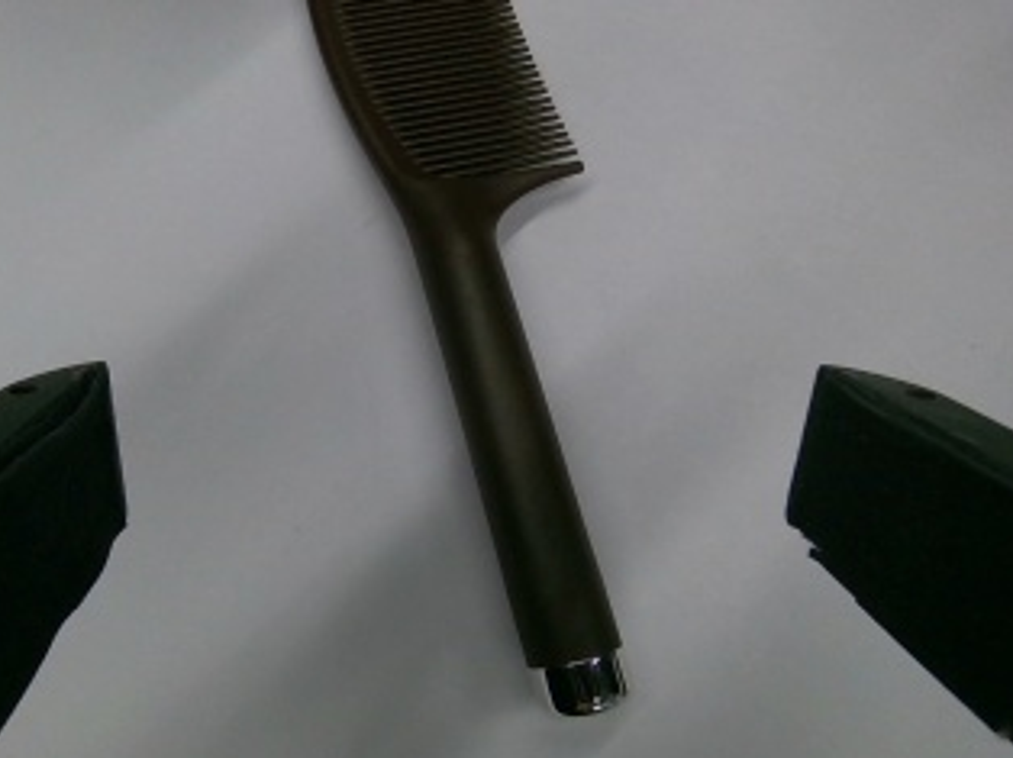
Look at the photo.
Input: If pixel rows were numbered from the bottom of the photo upward, which of the shiny silver cap at column 585, row 685 or the comb would sit on a higher-numbered row?
Output: the comb
Input: Taking image rows numbered from the bottom, is the row of the comb minus the row of the shiny silver cap at column 585, row 685 positive or negative?
Output: positive
